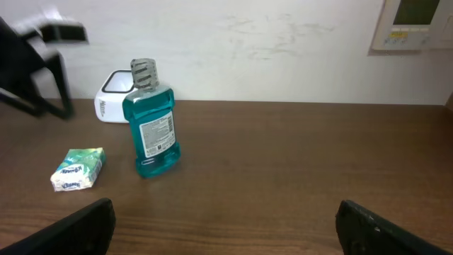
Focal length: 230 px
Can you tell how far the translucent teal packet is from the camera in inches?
13.1 in.
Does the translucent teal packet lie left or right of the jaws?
Left.
